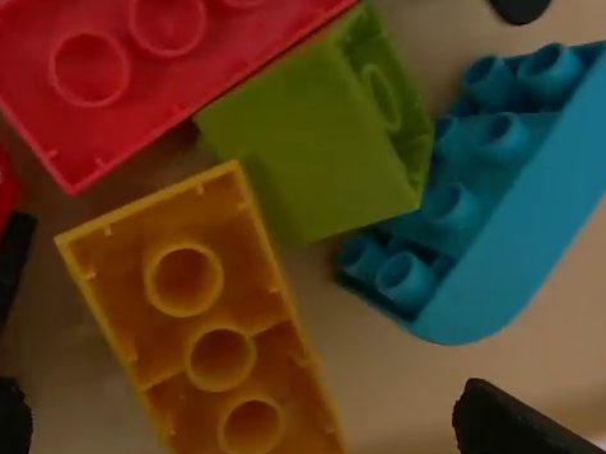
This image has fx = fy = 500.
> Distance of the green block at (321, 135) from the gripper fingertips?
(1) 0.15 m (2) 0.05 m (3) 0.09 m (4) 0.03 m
(2) 0.05 m
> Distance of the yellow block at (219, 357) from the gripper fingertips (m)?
0.01 m
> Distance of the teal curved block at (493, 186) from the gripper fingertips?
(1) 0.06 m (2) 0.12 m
(1) 0.06 m
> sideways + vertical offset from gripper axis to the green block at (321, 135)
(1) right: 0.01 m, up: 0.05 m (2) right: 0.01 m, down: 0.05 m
(1) right: 0.01 m, up: 0.05 m
